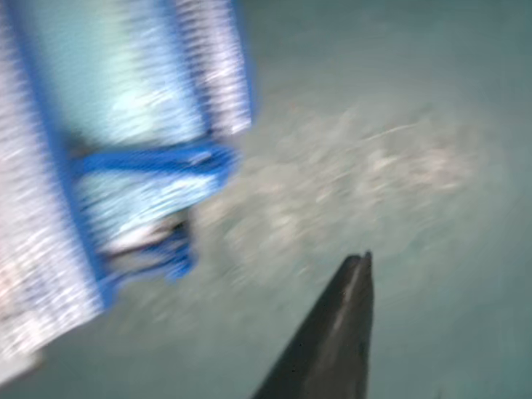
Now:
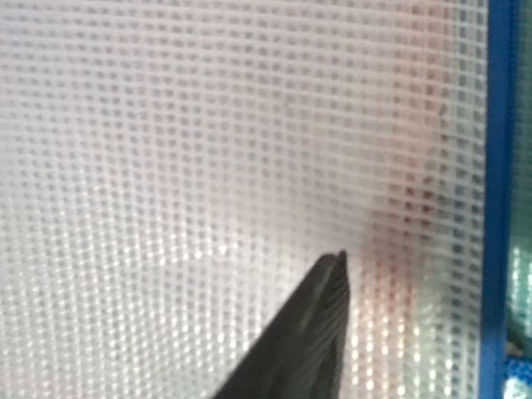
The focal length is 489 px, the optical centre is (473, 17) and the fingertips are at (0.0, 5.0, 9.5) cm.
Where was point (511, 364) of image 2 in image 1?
[89, 164]
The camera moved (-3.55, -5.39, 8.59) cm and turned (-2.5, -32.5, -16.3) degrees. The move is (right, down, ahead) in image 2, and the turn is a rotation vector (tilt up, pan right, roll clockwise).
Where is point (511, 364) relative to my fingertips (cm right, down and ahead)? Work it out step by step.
Same point in image 1: (89, 164)
Lens distortion: small
Corrected for the turn = (89, 164) rotated by (2.5, 32.5, 16.3) degrees = (407, 58)
Disparity in y = 58 - 364 = -306 px
Pixels from centre = 58 - 17 = 41 px
Depth = (focal length * move down - pixels from centre * move ahead) / disparity = (489 * (-5.39) - 41 * 8.59) / (-306) = (-2635.71 - 352.19) / (-306) = -2987.9 / (-306) = 9.8 cm
Right of the camera ~ 0.8 cm
Down from the camera ~ 6.5 cm
Offset = (right, down, depth) - fingertips = (0.8, 6.5, 9.8) - (0.0, 5.0, 9.5) = (0.8, 1.5, 0.3) cm
Would closing now pinch that exact spot? maybe
